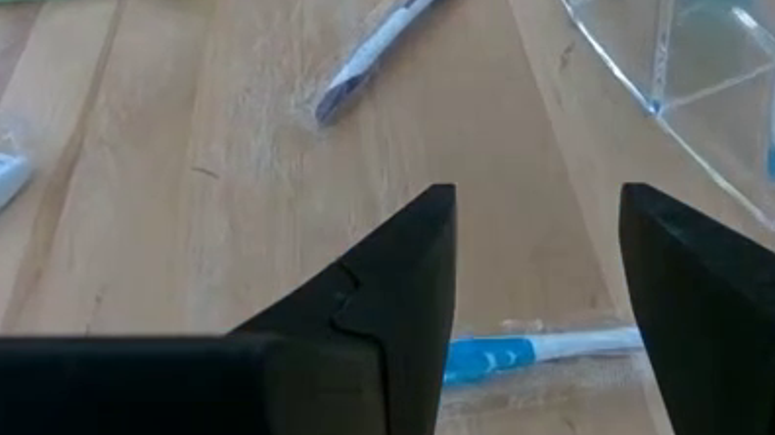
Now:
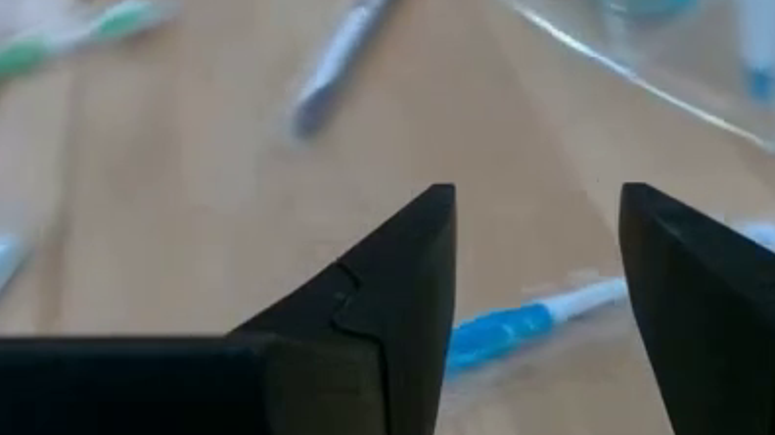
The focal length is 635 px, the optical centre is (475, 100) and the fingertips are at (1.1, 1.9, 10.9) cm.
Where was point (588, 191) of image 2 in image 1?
[589, 231]
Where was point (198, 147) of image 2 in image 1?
[219, 112]
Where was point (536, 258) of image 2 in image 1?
[525, 290]
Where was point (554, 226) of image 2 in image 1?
[550, 262]
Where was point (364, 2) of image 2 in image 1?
[407, 4]
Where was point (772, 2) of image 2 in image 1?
out of view
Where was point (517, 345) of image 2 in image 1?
[496, 374]
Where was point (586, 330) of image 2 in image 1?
[562, 372]
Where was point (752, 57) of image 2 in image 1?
out of view
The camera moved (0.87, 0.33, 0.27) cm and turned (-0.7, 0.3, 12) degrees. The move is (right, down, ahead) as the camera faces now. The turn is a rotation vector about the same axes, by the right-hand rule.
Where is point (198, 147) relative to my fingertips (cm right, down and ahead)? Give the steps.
Match in image 1: (219, 112)
Lens distortion: small
Corrected for the turn = (219, 112) rotated by (0.7, -0.3, -12) degrees = (223, 158)
Disparity in x = 223 - 198 = 25 px
Pixels from centre = 223 - 475 = -252 px
Depth = (focal length · move right - pixels from centre · move ahead) / disparity = (635 · 0.87 - (-252) · 0.27) / 25 = (552.45 - (-68.04)) / 25 = 620.49 / 25 = 24.8 cm
Right of the camera = (x - centre x) · depth / focal length = (198 - 475) · 24.8 / 635 = -10.8 cm
Down from the camera = (y - centre y) · depth / focal length = (147 - 100) · 24.8 / 635 = 1.8 cm
Offset = (right, down, depth) - fingertips = (-10.8, 1.8, 24.8) - (1.1, 1.9, 10.9) = (-11.9, -0.1, 13.9) cm
Would closing now pinch that exact spot? no
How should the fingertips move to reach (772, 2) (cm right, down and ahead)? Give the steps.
Match in image 1: out of view, so can't triangulate
Depth ≈ 18.6 cm
Right of the camera = (x - centre x) · depth / focal length = (772 - 475) · 18.6 / 635 = 8.7 cm
Down from the camera = (y - centre y) · depth / focal length = (2 - 100) · 18.6 / 635 = -2.9 cm
Offset = (right, down, depth) - fingertips = (8.7, -2.9, 18.6) - (1.1, 1.9, 10.9) = (7.6, -4.8, 7.7) cm
Would closing now pinch that exact spot? no
